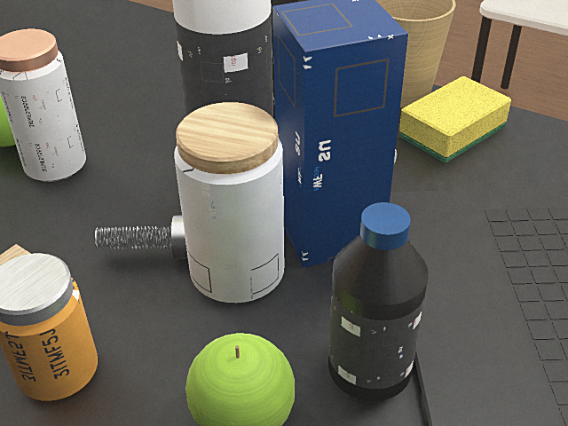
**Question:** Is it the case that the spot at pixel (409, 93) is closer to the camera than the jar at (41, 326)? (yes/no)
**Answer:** no

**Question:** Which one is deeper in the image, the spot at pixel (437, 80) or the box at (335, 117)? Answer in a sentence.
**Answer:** That would be the spot at pixel (437, 80).

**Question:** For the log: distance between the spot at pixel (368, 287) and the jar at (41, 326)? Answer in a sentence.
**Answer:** It comes to 216 millimetres.

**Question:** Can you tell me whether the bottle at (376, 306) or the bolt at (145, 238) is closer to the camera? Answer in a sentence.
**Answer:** The bottle is closest.

